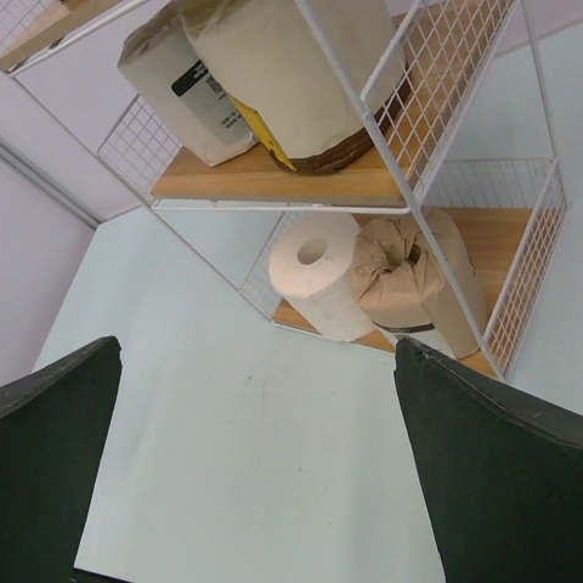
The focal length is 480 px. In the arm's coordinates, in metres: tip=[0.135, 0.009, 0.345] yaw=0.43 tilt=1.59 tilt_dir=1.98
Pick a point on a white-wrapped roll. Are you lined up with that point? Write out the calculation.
White-wrapped roll: pixel (160, 63)
Where the gripper would land if lowered vertically: (515, 550)
Offset right in the image ~ -0.072 m
Offset up in the image ~ 0.266 m
Image right, in the arm's axes = (cos(yaw), sin(yaw)) = (cos(0.43), sin(0.43)) = (0.909, 0.417)
Image up, in the arm's axes = (-sin(yaw), cos(yaw)) = (-0.417, 0.909)
Move = offset right * image right + offset up * image up = -0.072 * (0.909, 0.417) + 0.266 * (-0.417, 0.909) = (-0.176, 0.212) m
Target = tip + move = (0.135, 0.009) + (-0.176, 0.212) = (-0.041, 0.221) m
Distance to move = sqrt((-0.176)**2 + 0.212**2) = 0.276 m
Lined up (within 0.02 m)? 0.276 >= 0.02, so no
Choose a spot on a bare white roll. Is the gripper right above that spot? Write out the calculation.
Bare white roll: pixel (311, 258)
Where the gripper would land if lowered vertically: (515, 550)
Offset right in the image ~ -0.090 m
Offset up in the image ~ 0.276 m
Image right, in the arm's axes = (cos(yaw), sin(yaw)) = (cos(0.43), sin(0.43)) = (0.909, 0.417)
Image up, in the arm's axes = (-sin(yaw), cos(yaw)) = (-0.417, 0.909)
Move = offset right * image right + offset up * image up = -0.090 * (0.909, 0.417) + 0.276 * (-0.417, 0.909) = (-0.197, 0.213) m
Target = tip + move = (0.135, 0.009) + (-0.197, 0.213) = (-0.062, 0.222) m
Distance to move = sqrt((-0.197)**2 + 0.213**2) = 0.290 m
Lined up (within 0.02 m)? 0.290 >= 0.02, so no
